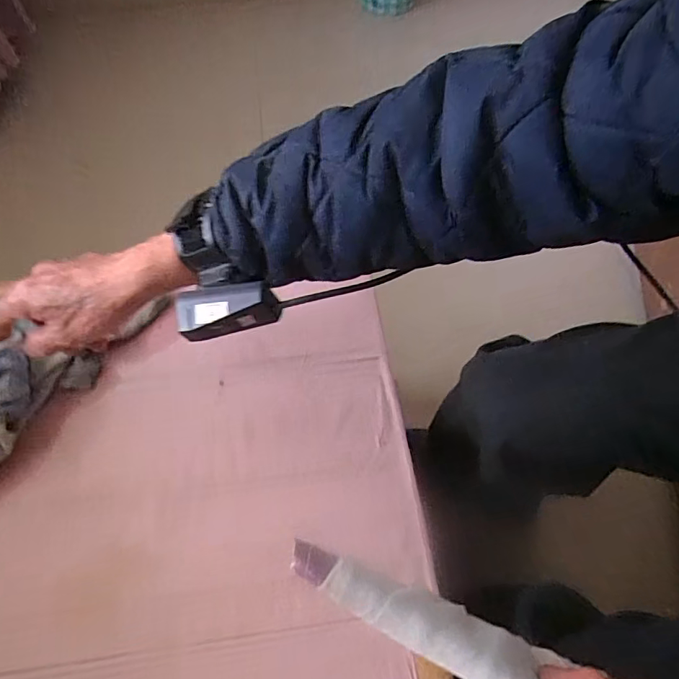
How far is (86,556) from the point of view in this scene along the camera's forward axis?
43.9 centimetres

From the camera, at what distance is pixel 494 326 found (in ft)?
3.17

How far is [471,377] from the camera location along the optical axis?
49.3 cm

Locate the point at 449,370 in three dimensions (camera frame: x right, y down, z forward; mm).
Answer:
(223, 64, 981)

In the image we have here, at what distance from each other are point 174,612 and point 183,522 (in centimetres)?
7.3

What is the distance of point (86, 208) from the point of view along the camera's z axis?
1.88m

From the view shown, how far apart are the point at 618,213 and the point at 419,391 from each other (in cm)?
75.3

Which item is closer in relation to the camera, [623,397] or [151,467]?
[623,397]

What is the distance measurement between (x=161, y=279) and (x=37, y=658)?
1.142ft

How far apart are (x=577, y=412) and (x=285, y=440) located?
0.29 meters

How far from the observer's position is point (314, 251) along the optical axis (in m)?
0.31

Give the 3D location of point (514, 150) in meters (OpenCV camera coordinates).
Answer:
(0.089, -0.096, 0.246)

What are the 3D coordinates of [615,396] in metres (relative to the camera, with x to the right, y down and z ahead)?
(0.253, 0.052, 0.442)

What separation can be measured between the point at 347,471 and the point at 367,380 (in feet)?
0.33

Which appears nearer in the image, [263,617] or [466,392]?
[263,617]

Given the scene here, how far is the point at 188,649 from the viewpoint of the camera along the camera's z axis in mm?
413

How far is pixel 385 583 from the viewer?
30.5 cm

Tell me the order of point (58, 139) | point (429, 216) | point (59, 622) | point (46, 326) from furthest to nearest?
point (58, 139), point (59, 622), point (46, 326), point (429, 216)

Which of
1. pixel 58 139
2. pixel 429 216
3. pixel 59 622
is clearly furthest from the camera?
pixel 58 139

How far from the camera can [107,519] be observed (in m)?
0.46

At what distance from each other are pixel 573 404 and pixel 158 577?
0.41 meters

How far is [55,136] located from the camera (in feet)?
5.29

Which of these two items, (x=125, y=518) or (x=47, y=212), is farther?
(x=47, y=212)
